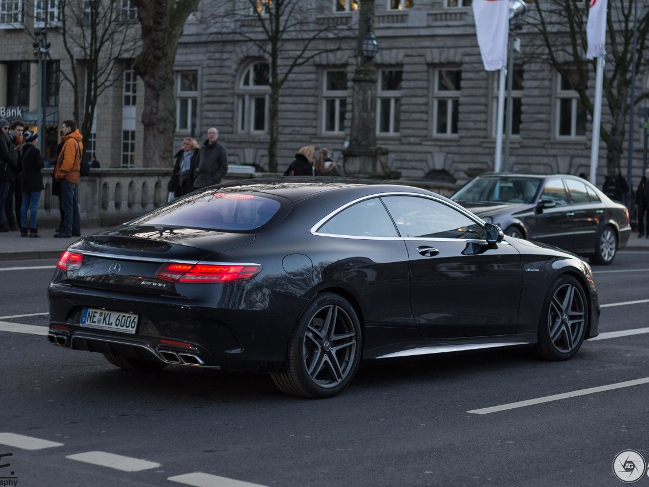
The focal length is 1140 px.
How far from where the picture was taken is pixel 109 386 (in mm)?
7552

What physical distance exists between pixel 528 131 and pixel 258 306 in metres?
38.2

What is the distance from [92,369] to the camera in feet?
26.8

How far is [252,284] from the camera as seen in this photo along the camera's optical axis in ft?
22.2

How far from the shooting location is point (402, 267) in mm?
7751

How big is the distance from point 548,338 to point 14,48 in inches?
2162

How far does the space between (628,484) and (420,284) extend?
2.72m

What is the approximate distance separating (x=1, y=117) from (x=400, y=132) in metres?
23.5

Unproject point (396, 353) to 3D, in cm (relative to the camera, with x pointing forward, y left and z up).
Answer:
(774, -49, -74)

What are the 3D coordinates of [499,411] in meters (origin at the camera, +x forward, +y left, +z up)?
(7.04, -1.08, -1.04)

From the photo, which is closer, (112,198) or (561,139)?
(112,198)

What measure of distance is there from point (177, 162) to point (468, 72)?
26.1m

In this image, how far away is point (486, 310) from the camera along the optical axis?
8.45 metres

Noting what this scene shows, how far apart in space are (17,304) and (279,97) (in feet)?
126

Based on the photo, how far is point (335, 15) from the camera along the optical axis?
1898 inches

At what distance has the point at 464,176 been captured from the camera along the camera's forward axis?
44.7 m

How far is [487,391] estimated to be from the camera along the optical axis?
25.4ft

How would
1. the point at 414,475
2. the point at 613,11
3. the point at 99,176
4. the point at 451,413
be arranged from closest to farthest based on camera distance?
1. the point at 414,475
2. the point at 451,413
3. the point at 99,176
4. the point at 613,11

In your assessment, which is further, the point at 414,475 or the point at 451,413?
the point at 451,413

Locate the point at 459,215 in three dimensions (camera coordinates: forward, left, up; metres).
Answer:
(8.52, -1.01, 0.21)

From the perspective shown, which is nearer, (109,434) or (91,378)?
(109,434)

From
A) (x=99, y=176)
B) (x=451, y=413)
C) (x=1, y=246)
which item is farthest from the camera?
(x=99, y=176)

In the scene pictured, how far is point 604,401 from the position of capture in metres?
7.47
